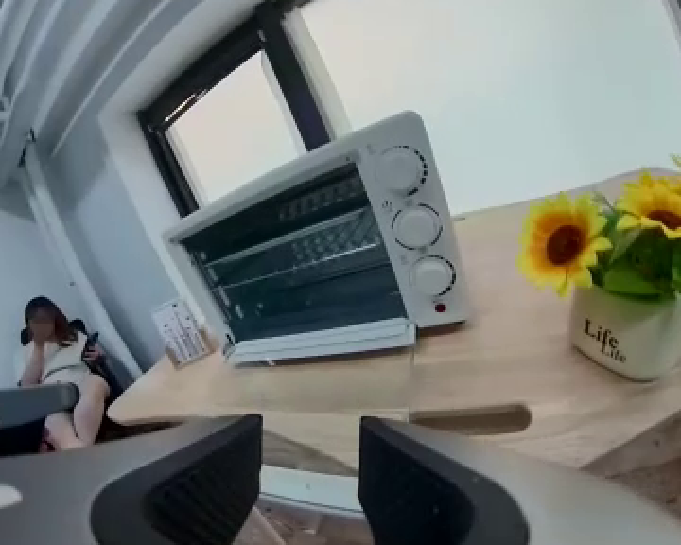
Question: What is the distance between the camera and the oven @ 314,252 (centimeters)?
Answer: ~38.4 centimeters

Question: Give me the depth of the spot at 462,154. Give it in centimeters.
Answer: ~102.4 centimeters

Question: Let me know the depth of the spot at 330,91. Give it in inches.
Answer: ~41.3 inches

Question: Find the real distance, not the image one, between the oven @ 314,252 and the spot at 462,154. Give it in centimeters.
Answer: ~92.1 centimeters

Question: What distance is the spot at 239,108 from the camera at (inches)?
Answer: ~46.6 inches

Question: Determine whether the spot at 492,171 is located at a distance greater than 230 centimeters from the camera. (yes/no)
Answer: no

